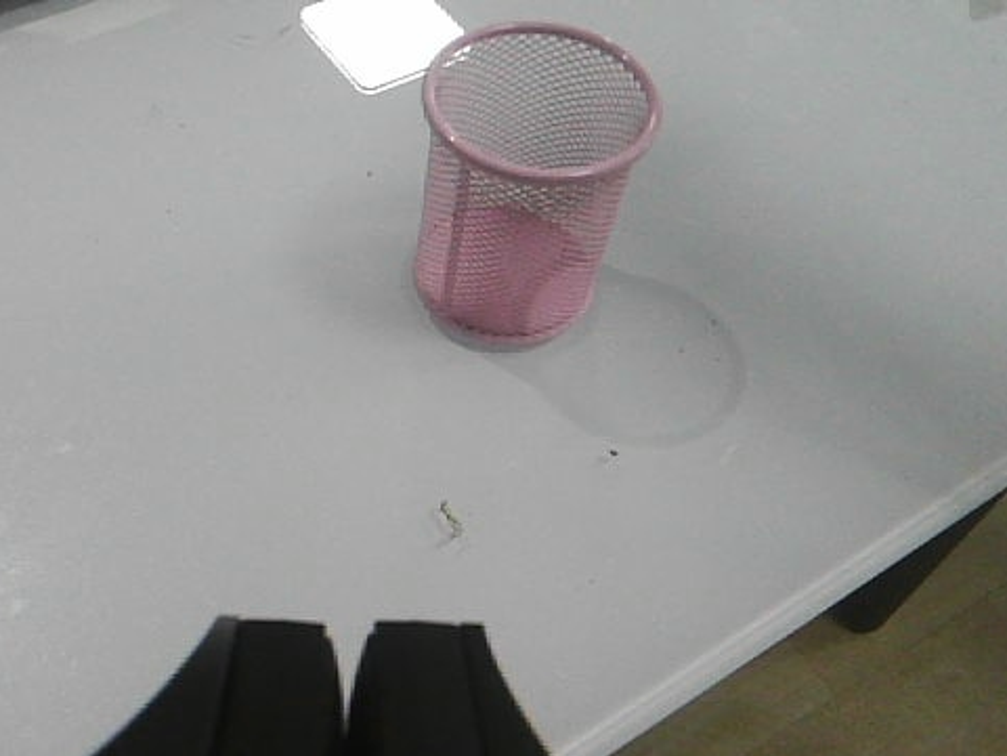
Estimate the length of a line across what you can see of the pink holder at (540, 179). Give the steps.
Physical size ≈ 7.9 cm
Edges: (430, 144), (618, 217)
Size in the image = √((618 − 430)² + (217 − 144)²) = 202 px
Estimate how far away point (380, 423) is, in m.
0.425
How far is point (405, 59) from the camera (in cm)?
54.9
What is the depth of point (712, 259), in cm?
47.9
